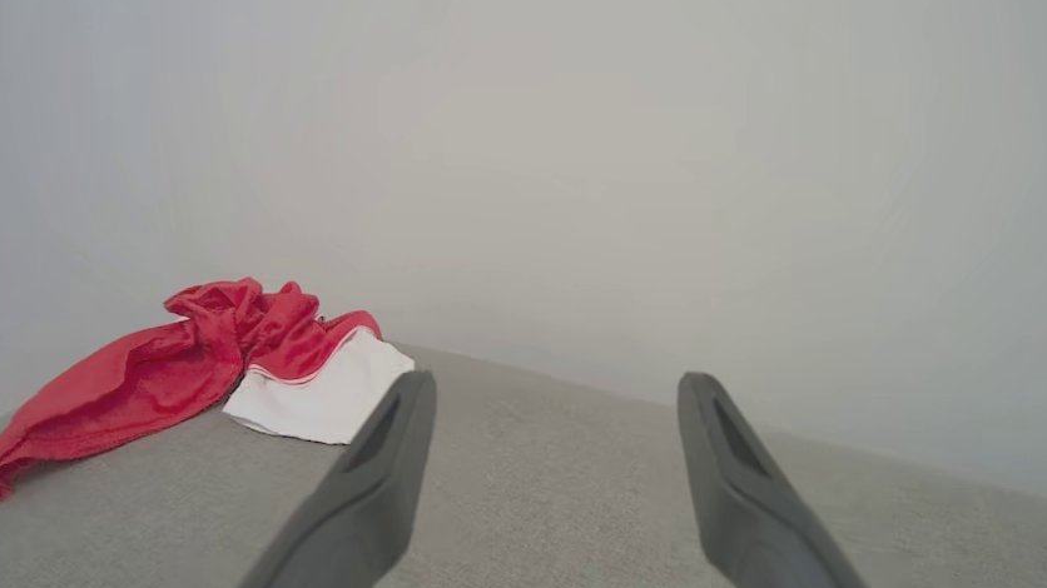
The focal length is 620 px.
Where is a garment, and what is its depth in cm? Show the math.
Location: (314, 409)
Edges: (273, 434), (365, 328)
Apparent size = sqrt((365 - 273)^2 + (434 - 328)^2) = 140 px
Physical size ≈ 9.8 cm
Depth = focal length * physical size / apparent size = 620 * 9.8 / 140 = 43.4 cm
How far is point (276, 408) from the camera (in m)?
0.448
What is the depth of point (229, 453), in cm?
41.4
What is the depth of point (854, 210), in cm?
53.8
